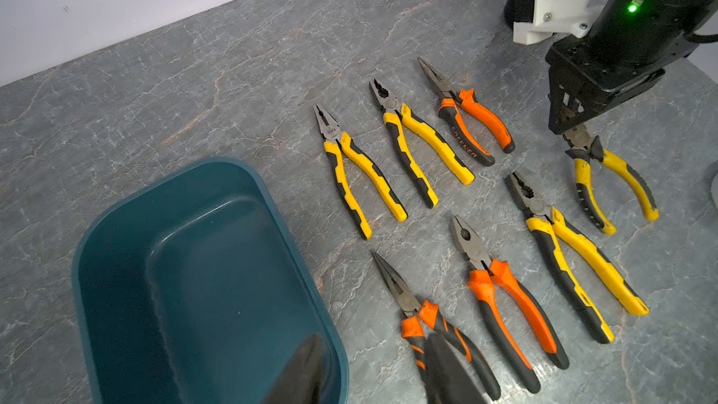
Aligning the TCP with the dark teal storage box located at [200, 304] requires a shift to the left.
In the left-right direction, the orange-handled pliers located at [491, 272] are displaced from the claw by thirteen centimetres to the right.
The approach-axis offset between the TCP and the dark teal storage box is thirteen centimetres.
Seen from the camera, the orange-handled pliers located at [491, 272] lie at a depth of twenty-seven centimetres.
